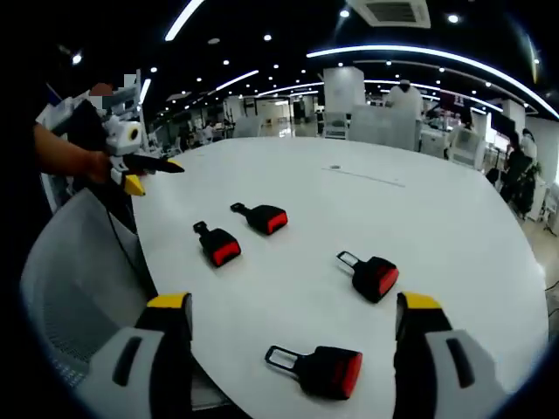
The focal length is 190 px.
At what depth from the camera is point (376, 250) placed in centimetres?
25.5

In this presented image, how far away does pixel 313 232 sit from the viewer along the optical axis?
12.38 inches

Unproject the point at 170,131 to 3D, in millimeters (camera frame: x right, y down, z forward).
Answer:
(-4095, -2938, 5128)

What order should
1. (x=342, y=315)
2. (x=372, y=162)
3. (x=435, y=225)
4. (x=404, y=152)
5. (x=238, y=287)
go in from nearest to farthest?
(x=342, y=315) → (x=238, y=287) → (x=435, y=225) → (x=372, y=162) → (x=404, y=152)

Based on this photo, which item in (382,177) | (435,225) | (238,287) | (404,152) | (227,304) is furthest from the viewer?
(404,152)

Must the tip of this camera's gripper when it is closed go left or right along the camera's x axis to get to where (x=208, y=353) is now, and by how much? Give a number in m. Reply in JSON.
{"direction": "left", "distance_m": 0.088}

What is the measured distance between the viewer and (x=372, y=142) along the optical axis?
3.282 feet

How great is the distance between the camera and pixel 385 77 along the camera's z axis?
3.95 meters

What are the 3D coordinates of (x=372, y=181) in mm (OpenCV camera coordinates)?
(248, -95, 484)

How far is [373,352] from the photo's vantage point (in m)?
0.13

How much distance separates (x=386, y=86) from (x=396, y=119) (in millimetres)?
5730

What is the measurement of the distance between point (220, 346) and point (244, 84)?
23.225 ft

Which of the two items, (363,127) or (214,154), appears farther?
(214,154)

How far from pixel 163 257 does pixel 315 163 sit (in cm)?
57.9

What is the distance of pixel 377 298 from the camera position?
17.4 cm

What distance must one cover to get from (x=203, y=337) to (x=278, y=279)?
124mm

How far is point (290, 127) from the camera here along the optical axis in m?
5.69

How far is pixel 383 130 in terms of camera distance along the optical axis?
0.94 m

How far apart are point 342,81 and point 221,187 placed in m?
5.05

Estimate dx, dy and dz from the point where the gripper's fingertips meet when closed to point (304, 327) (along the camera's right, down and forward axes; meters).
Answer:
(0.016, 0.060, 0.045)

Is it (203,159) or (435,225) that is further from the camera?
(203,159)

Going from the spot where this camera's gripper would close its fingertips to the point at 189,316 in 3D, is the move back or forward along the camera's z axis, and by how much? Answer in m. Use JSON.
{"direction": "back", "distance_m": 0.042}

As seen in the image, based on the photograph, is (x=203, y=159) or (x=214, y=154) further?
(x=214, y=154)

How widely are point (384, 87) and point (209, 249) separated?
6.89 meters

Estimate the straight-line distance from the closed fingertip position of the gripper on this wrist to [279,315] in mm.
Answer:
82

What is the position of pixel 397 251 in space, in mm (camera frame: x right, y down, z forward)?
(174, 59, 245)

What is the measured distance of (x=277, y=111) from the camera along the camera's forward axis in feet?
18.80
